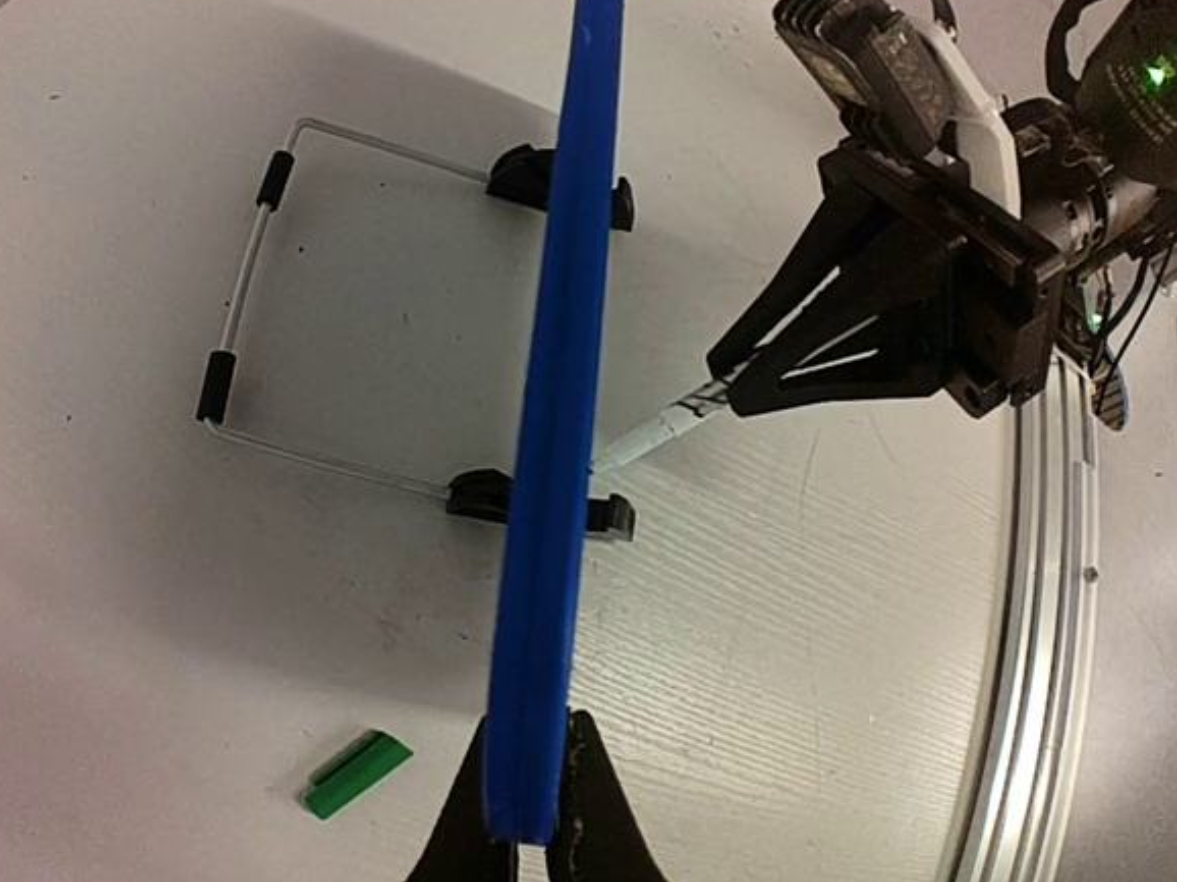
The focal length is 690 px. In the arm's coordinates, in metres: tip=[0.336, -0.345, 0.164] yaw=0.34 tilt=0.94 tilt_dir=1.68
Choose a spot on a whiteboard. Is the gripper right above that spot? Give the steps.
Whiteboard: at (744, 579)
Where the gripper would land: (414, 710)
Error right in the picture ≈ 0.144 m
Error up in the picture ≈ 0.055 m
Picture right, in the arm's axes = (cos(yaw), sin(yaw)) = (cos(0.34), sin(0.34)) = (0.943, 0.333)
Picture up, in the arm's axes = (-sin(yaw), cos(yaw)) = (-0.333, 0.943)
Move = error right × picture right + error up × picture up = 0.144 × (0.943, 0.333) + 0.055 × (-0.333, 0.943) = (0.117, 0.100) m
Target = tip + move = (0.336, -0.345) + (0.117, 0.100) = (0.453, -0.245) m
Distance to move = √(0.117² + 0.100²) = 0.154 m
Lined up (within 0.02 m)? 0.154 ≥ 0.02, so no
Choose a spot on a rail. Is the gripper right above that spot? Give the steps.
Rail: at (1047, 579)
Where the gripper would land: (414, 710)
Error right in the picture ≈ 0.376 m
Error up in the picture ≈ 0.044 m
Picture right, in the arm's axes = (cos(yaw), sin(yaw)) = (cos(0.34), sin(0.34)) = (0.943, 0.333)
Picture up, in the arm's axes = (-sin(yaw), cos(yaw)) = (-0.333, 0.943)
Move = error right × picture right + error up × picture up = 0.376 × (0.943, 0.333) + 0.044 × (-0.333, 0.943) = (0.340, 0.167) m
Target = tip + move = (0.336, -0.345) + (0.340, 0.167) = (0.676, -0.178) m
Distance to move = √(0.340² + 0.167²) = 0.379 m
Lined up (within 0.02 m)? 0.379 ≥ 0.02, so no
